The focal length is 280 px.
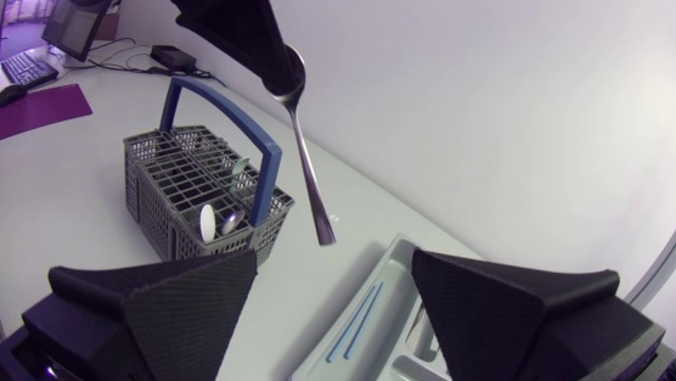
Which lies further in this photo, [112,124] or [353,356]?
[112,124]

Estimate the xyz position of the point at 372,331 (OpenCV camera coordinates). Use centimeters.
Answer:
(5.2, 21.1, 37.4)

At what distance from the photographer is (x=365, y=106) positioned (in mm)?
760

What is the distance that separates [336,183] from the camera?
707 millimetres

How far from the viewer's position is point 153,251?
317mm

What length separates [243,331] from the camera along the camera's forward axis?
29.4 cm

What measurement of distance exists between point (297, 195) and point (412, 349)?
0.381 m

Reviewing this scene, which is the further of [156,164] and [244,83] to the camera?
[244,83]

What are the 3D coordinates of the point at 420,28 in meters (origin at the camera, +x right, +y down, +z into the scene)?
(0.219, -0.430, 0.623)

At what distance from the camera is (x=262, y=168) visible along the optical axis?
262 mm

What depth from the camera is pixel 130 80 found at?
675 mm

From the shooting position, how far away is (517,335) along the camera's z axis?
4.4 cm

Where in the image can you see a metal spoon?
(306, 162)

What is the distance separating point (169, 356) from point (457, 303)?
0.256ft

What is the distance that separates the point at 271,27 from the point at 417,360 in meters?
0.384

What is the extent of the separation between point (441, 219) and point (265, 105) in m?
0.689

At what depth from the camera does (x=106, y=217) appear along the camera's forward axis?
307 mm

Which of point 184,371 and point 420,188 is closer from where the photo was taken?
point 184,371
